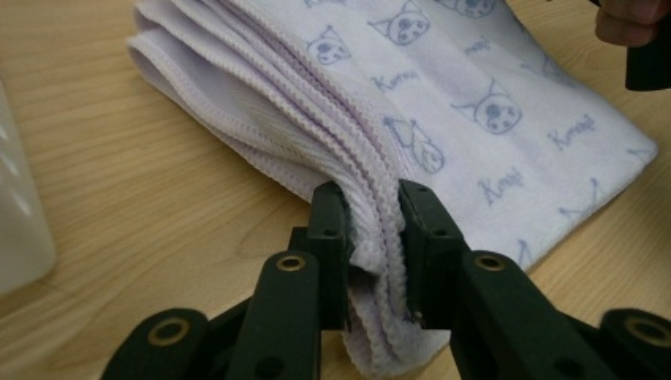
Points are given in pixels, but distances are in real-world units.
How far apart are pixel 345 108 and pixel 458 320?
64mm

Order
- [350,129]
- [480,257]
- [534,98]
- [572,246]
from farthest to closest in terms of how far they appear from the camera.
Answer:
[534,98], [572,246], [350,129], [480,257]

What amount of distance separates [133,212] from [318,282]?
0.086 metres

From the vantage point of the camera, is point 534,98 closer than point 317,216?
No

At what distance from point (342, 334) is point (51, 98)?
0.147 metres

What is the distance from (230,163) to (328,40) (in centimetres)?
7.4

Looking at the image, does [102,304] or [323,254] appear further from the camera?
[102,304]

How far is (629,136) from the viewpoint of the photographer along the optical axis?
18.1cm

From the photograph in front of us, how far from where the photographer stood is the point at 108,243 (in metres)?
0.111

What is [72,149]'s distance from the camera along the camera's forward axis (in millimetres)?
127

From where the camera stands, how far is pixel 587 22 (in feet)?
0.947

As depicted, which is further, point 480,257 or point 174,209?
point 174,209

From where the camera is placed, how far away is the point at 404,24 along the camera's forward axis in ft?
0.579

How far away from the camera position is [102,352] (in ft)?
0.309

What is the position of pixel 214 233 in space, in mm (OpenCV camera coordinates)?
(-42, 15, 120)

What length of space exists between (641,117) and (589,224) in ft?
0.392

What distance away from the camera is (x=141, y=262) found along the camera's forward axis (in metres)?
0.110

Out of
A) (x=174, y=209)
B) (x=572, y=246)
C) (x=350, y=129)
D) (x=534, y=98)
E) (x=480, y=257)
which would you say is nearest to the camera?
(x=480, y=257)

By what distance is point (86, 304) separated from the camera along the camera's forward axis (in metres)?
0.100

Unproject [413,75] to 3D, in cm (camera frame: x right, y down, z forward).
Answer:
(3.9, -5.7, 17.0)

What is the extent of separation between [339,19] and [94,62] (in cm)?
11.5

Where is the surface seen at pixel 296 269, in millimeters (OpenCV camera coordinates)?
(-8, 16, 68)

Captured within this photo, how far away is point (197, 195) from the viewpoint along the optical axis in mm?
127
